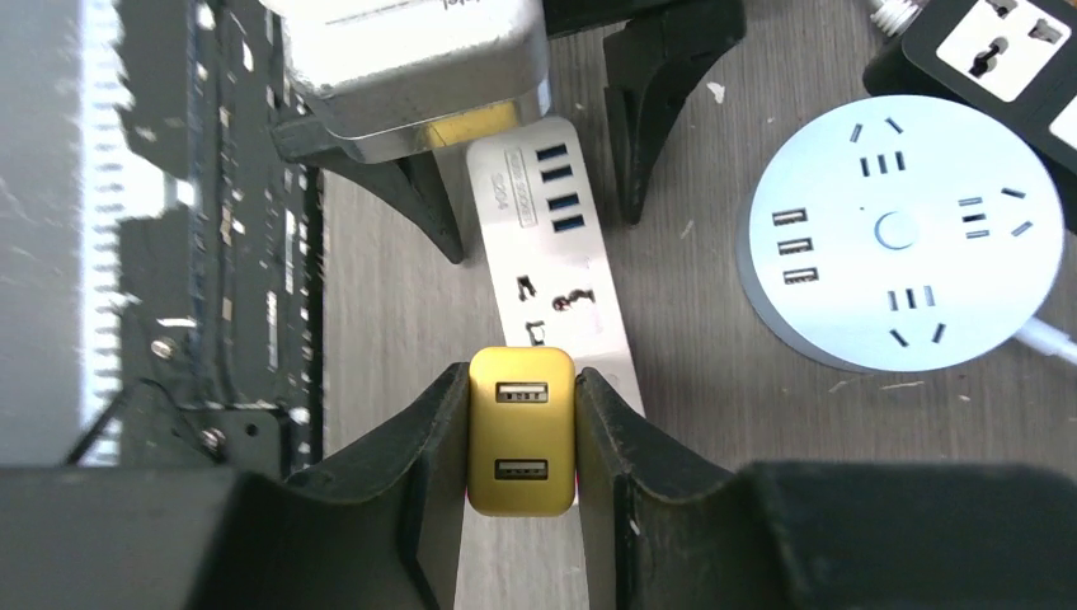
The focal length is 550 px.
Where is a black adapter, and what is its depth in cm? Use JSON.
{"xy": [1003, 43], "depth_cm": 20.6}
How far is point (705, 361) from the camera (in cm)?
24.6
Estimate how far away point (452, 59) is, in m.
0.080
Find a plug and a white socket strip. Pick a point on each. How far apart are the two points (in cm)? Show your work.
Plug: pixel (521, 433), depth: about 12.8 cm
White socket strip: pixel (546, 243), depth: about 22.7 cm
Difference across the image: about 5.7 cm
Depth difference = 22.7 - 12.8 = 9.9 cm
Total distance = sqrt(difference across the image^2 + depth difference^2) = sqrt(5.7^2 + 9.9^2) = 11.4 cm
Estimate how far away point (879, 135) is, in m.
0.211
